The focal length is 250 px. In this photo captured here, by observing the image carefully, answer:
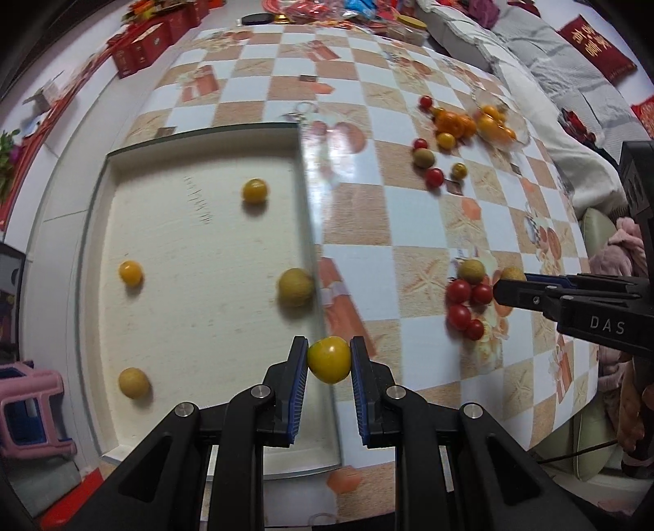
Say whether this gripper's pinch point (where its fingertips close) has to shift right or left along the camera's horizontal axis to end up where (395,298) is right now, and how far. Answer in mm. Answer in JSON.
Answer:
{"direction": "right", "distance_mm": 57}

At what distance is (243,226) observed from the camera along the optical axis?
0.663ft

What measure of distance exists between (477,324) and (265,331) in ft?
0.617

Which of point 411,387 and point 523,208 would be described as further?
point 523,208

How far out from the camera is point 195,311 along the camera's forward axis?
17.9 centimetres

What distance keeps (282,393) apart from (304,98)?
32.3 centimetres

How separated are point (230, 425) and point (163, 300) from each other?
0.159 meters

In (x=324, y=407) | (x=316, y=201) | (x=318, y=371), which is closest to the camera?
(x=318, y=371)

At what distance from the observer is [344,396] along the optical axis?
0.621 ft

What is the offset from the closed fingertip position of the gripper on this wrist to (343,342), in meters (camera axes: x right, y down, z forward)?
(0.007, -0.005, -0.015)

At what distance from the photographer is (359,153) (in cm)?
24.7

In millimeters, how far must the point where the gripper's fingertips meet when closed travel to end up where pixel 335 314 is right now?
73

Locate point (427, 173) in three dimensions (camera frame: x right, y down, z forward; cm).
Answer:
(10.6, -11.4, 24.2)

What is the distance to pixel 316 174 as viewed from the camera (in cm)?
23.2

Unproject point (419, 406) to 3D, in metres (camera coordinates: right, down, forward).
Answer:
(0.029, 0.041, 0.070)

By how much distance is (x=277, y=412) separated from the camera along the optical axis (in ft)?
0.237

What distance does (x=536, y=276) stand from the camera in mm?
150

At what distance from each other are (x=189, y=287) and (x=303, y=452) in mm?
162

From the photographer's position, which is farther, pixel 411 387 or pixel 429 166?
pixel 429 166

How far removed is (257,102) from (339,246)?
0.215m

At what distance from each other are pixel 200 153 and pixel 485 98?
455 millimetres

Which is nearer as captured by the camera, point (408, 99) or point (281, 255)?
point (281, 255)

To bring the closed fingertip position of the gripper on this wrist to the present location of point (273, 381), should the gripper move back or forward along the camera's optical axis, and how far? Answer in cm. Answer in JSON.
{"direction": "back", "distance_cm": 4.2}

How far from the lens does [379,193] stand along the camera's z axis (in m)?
0.237

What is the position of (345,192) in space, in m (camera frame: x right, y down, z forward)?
(0.015, -0.083, 0.232)

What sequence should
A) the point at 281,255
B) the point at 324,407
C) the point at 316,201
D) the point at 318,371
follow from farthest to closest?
the point at 316,201, the point at 281,255, the point at 324,407, the point at 318,371

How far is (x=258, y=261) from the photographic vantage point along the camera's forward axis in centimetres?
19.8
